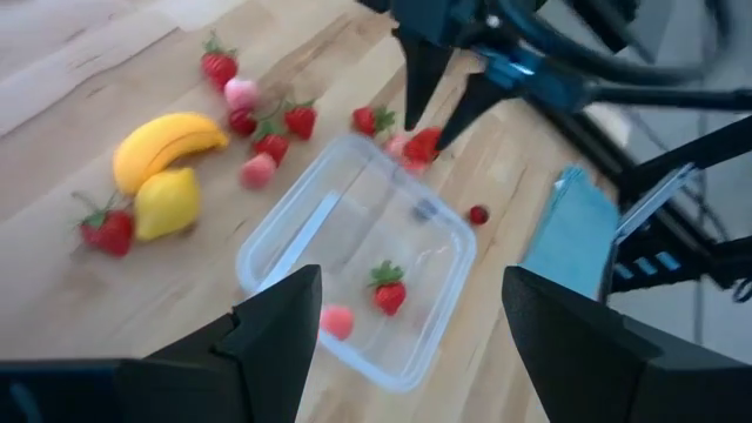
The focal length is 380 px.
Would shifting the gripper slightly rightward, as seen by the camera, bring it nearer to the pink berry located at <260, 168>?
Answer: no
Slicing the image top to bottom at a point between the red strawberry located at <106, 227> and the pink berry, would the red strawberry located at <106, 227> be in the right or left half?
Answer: left
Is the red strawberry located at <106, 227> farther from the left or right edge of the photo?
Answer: right
